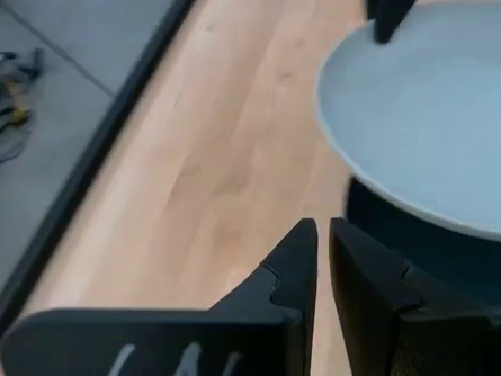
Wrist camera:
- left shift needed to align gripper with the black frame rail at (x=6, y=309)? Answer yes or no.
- Yes
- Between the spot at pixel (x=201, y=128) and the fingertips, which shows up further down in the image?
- The fingertips
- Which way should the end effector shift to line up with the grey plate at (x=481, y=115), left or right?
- Right
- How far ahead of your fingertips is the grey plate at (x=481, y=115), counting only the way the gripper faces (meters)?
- ~0.124 m
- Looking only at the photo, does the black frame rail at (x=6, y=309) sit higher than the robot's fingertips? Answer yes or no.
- No
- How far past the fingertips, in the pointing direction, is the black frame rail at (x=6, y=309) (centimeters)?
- ~17.7 cm
